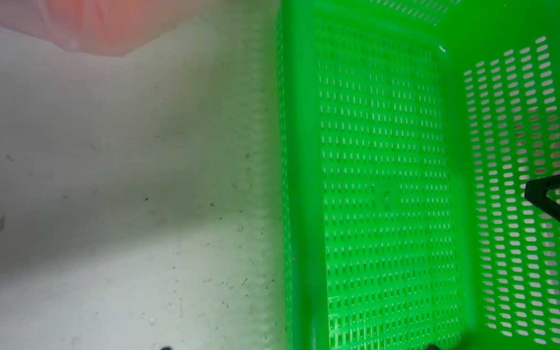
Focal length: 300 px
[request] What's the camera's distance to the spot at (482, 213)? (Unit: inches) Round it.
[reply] I'd say 11 in.
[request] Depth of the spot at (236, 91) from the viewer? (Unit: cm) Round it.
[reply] Estimated at 22 cm.
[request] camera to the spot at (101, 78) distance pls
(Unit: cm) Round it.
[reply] That's 19 cm.
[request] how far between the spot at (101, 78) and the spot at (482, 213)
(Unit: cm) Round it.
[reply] I'd say 33 cm.
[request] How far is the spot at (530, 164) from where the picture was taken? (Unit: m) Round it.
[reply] About 0.25 m from the camera.
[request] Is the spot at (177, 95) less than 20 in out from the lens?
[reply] yep
